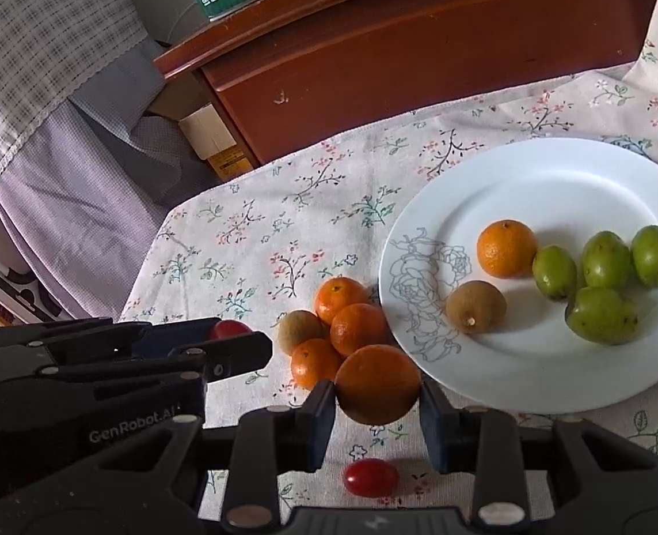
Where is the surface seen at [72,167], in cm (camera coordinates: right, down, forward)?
(-37.3, -14.6, 52.8)

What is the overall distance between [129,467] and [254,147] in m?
0.400

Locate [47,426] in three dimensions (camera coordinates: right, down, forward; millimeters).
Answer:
(-82, 43, 97)

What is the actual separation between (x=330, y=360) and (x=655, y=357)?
16.7 cm

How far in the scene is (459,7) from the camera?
11.53 inches

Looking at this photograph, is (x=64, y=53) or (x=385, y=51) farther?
(x=64, y=53)

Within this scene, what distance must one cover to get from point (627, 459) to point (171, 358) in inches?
5.84

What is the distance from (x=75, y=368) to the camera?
0.464 ft

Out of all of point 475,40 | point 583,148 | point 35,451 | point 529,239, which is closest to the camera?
point 35,451

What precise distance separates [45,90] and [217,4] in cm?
33.1

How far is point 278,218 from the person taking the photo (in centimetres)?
38.2

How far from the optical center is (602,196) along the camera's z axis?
23.3 cm

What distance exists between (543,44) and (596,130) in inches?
3.64

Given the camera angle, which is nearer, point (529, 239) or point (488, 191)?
point (529, 239)

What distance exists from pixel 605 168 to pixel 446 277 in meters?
0.136

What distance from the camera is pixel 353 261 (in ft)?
0.980

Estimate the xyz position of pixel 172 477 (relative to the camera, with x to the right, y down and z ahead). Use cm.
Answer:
(-2.8, 3.5, 6.5)

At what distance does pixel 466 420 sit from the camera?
0.313 ft

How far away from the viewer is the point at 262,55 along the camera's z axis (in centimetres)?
35.4

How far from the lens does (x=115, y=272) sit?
0.638 metres

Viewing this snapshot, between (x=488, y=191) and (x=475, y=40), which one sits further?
(x=475, y=40)

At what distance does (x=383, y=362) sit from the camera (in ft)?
0.462

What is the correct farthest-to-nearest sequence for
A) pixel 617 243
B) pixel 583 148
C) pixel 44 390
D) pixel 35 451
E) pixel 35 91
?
pixel 35 91 → pixel 583 148 → pixel 617 243 → pixel 44 390 → pixel 35 451
